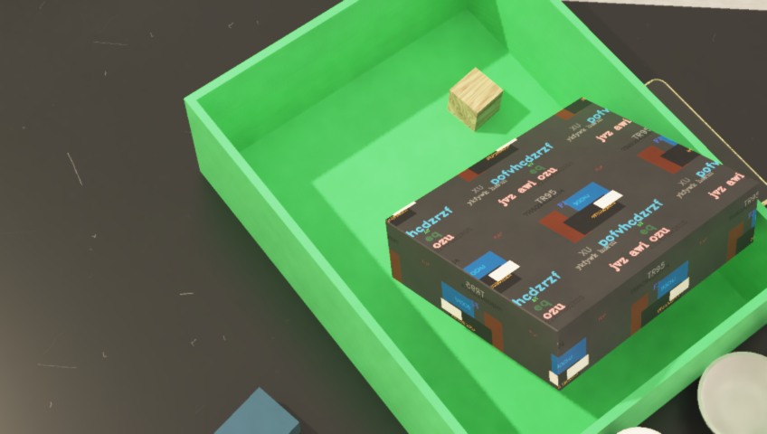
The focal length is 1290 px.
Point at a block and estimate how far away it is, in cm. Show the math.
Pixel: (475, 99)
Opposite edges: (456, 117), (492, 81)
Size in the image = √((492 - 456)² + (117 - 81)²) = 51 px
Real size ≈ 4.5 cm
Depth = focal length × real size / size in the image = 1290 × 4.5 / 51 = 113.8 cm
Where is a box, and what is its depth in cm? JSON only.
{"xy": [572, 238], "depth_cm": 92.4}
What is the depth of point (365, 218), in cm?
110.2
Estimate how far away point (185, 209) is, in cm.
110.6
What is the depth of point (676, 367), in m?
0.92
